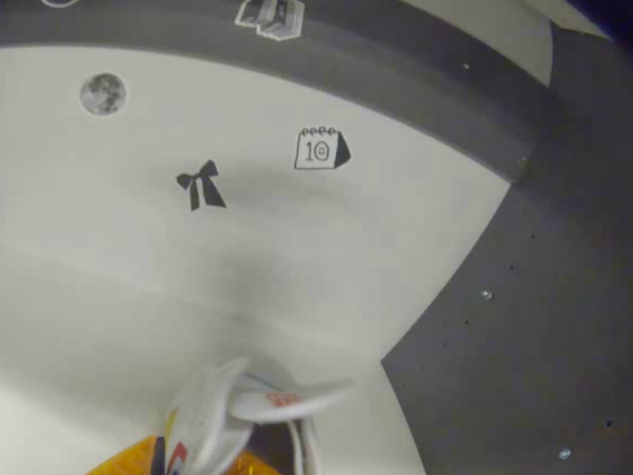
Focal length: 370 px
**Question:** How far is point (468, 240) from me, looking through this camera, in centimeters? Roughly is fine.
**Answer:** Depth: 37 centimeters.

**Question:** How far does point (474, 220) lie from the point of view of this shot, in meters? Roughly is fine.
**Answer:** Somewhere near 0.35 meters.

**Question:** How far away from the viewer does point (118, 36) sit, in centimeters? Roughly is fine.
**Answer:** 21 centimeters or so.

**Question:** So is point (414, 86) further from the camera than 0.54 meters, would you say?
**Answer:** No

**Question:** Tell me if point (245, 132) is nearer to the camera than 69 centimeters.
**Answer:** Yes

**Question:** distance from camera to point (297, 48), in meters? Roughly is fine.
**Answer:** About 0.26 meters.

